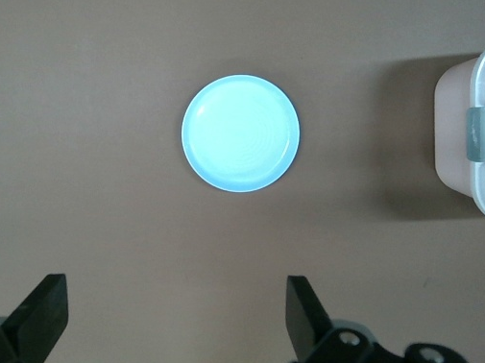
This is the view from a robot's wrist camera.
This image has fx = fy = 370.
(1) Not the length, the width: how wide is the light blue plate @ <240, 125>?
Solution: Roughly 18.6cm.
